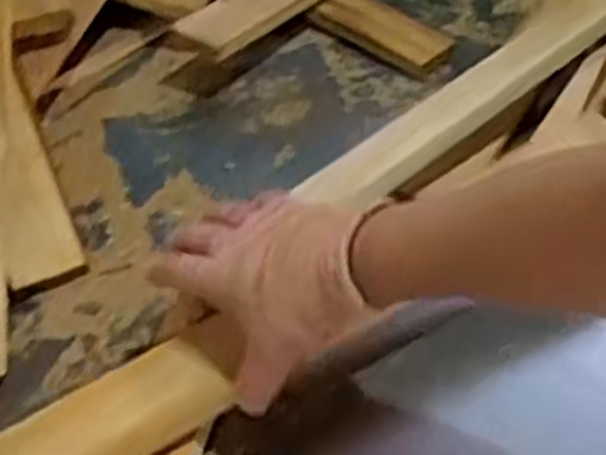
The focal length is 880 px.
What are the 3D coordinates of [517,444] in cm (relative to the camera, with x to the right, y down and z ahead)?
(14.5, 14.6, 60.1)

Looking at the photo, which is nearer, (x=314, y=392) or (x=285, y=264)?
(x=285, y=264)

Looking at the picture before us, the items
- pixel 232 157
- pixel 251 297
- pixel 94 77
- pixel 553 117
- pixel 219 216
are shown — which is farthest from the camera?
pixel 94 77

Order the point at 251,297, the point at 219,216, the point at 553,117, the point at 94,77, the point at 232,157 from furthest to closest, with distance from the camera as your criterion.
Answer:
the point at 94,77
the point at 232,157
the point at 553,117
the point at 219,216
the point at 251,297

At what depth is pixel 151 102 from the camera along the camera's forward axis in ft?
3.15

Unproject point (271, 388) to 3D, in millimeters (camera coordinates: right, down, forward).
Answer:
(-19, 99, 562)

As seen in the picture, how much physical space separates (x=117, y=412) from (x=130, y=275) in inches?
7.47

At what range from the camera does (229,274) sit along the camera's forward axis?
0.56 m

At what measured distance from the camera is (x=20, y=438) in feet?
1.94

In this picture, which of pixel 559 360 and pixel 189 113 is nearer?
pixel 559 360

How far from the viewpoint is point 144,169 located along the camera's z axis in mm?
863

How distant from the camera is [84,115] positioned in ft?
3.06

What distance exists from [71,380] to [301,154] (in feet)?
1.02

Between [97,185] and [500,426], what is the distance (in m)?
0.44

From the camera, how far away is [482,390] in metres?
0.64

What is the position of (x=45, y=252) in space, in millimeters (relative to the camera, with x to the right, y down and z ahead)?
(-207, 19, 745)

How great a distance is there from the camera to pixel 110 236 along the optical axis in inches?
31.07

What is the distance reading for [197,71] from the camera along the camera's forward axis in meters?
0.96

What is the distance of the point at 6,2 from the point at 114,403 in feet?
1.45

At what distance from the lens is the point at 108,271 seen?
76.0 cm

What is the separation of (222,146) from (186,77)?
0.13m

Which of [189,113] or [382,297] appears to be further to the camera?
[189,113]

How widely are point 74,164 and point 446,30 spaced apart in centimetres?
44.9
